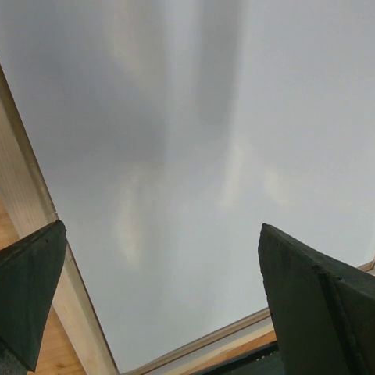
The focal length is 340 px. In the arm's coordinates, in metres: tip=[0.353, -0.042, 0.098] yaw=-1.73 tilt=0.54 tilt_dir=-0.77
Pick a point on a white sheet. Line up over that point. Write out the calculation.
White sheet: pixel (218, 156)
Going straight down, the gripper lands at: (129, 180)
Gap right in the image ≈ 0.057 m
Gap up in the image ≈ 0.008 m
Image right, in the arm's axes = (cos(yaw), sin(yaw)) = (cos(-1.73), sin(-1.73)) = (-0.159, -0.987)
Image up, in the arm's axes = (-sin(yaw), cos(yaw)) = (0.987, -0.159)
Move = gap right × image right + gap up × image up = 0.057 × (-0.159, -0.987) + 0.008 × (0.987, -0.159) = (-0.001, -0.058) m
New position = tip + move = (0.353, -0.042) + (-0.001, -0.058) = (0.352, -0.100) m
Length of the move = √((-0.001)² + (-0.058)²) = 0.058 m
Lined up to begin with (within 0.02 m)? 0.058 ≥ 0.02, so no
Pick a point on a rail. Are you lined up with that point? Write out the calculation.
Rail: pixel (6, 156)
Going straight down, the gripper lands at: (129, 180)
Gap right in the image ≈ -0.059 m
Gap up in the image ≈ 0.029 m
Image right, in the arm's axes = (cos(yaw), sin(yaw)) = (cos(-1.73), sin(-1.73)) = (-0.159, -0.987)
Image up, in the arm's axes = (-sin(yaw), cos(yaw)) = (0.987, -0.159)
Move = gap right × image right + gap up × image up = -0.059 × (-0.159, -0.987) + 0.029 × (0.987, -0.159) = (0.038, 0.054) m
New position = tip + move = (0.353, -0.042) + (0.038, 0.054) = (0.391, 0.012) m
Length of the move = √(0.038² + 0.054²) = 0.066 m
Lined up (within 0.02 m)? 0.066 ≥ 0.02, so no
